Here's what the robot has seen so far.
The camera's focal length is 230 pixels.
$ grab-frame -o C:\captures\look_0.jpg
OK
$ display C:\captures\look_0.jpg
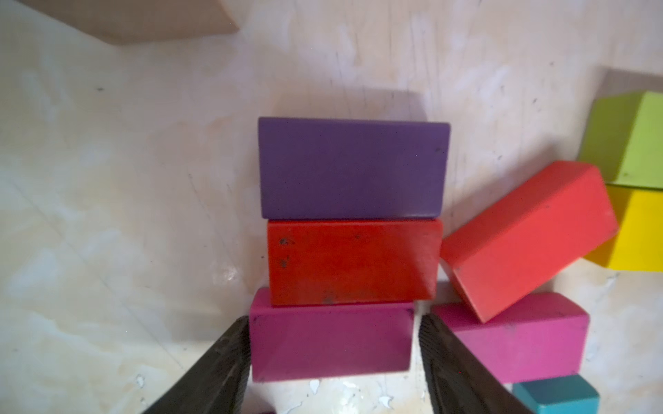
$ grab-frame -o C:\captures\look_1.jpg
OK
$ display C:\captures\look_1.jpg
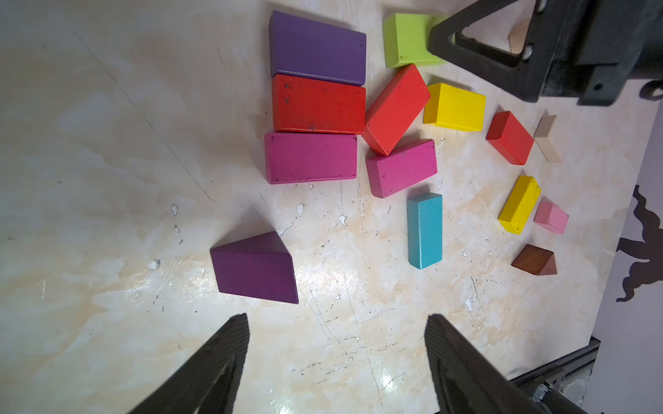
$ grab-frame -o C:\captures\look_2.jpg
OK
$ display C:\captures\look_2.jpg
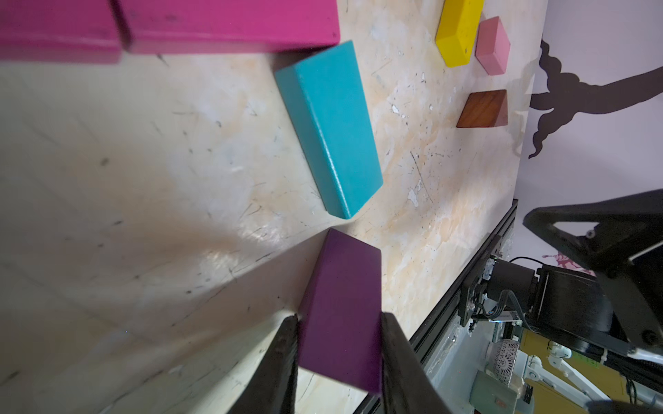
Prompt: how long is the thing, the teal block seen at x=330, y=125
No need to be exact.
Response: about 2 inches

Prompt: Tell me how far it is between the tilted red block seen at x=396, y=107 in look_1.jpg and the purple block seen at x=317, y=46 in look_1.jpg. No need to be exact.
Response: about 3 inches

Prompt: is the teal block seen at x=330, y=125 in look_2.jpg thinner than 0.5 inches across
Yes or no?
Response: no

